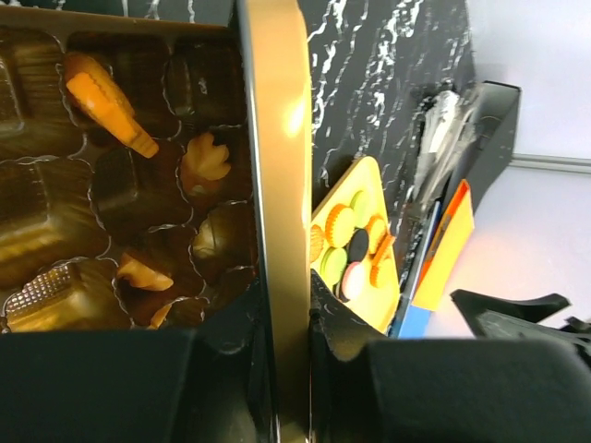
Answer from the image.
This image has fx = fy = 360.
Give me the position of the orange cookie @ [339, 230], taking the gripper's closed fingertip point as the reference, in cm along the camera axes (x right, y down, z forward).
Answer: 4.8, -1.3, 24.2
